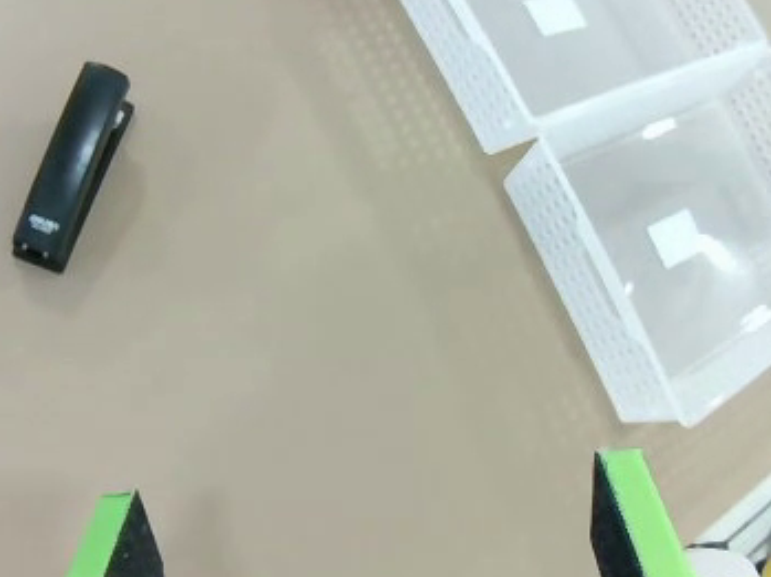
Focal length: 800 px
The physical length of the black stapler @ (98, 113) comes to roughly 11.9 centimeters.
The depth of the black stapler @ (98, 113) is 43.7 centimeters.
